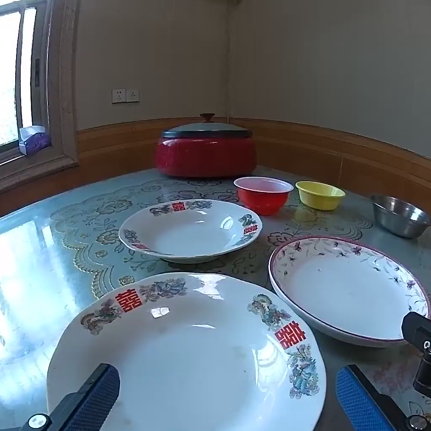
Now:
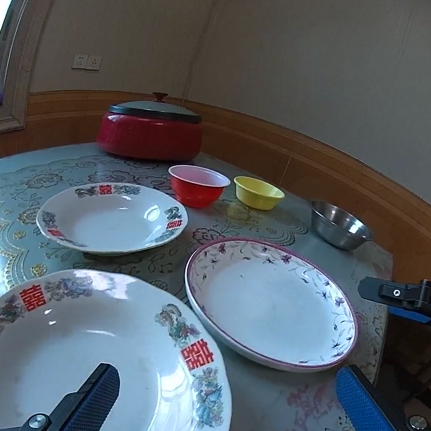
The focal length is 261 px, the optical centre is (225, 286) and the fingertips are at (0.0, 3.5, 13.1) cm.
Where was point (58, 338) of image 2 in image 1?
[155, 334]
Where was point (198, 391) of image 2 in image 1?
[293, 366]
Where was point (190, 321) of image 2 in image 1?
[280, 307]
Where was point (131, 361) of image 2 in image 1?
[228, 348]
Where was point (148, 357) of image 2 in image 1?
[244, 344]
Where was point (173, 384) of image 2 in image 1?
[270, 363]
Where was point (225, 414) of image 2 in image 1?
[321, 383]
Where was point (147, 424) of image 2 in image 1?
[247, 401]
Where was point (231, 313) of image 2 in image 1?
[315, 302]
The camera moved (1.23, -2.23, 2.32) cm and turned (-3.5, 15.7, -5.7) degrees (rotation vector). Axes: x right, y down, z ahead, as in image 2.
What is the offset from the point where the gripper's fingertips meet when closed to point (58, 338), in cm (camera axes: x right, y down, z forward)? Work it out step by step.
Same point in image 1: (155, 334)
Lens distortion: too large to triangulate
Estimated depth ~ 17.7 cm
Right of the camera ~ -13.5 cm
Down from the camera ~ 4.2 cm
From the fingertips = (right, down, depth) - fingertips = (-13.5, 4.2, 17.7) - (0.0, 3.5, 13.1) = (-13.5, 0.7, 4.6) cm
If I closed now, would that point be between the fingertips? no
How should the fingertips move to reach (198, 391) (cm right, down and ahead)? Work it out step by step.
Same point in image 1: (293, 366)
Lens distortion: small
Without the rotation = (293, 366) rotated by (3.5, -15.7, 5.7) degrees = (213, 349)
Disparity in y = 349 - 391 = -42 px
Pixels from centre = 349 - 286 = 63 px
Depth = (focal length * move down - pixels from centre * move ahead) / disparity = (261 * (-2.23) - 63 * 2.32) / (-42) = (-582.03 - 146.16) / (-42) = -728.19 / (-42) = 17.3 cm
Right of the camera ~ -1.9 cm
Down from the camera ~ 7.4 cm
From the fingertips = (right, down, depth) - fingertips = (-1.9, 7.4, 17.3) - (0.0, 3.5, 13.1) = (-1.9, 3.9, 4.2) cm
If I closed now, would that point be between the fingertips? no
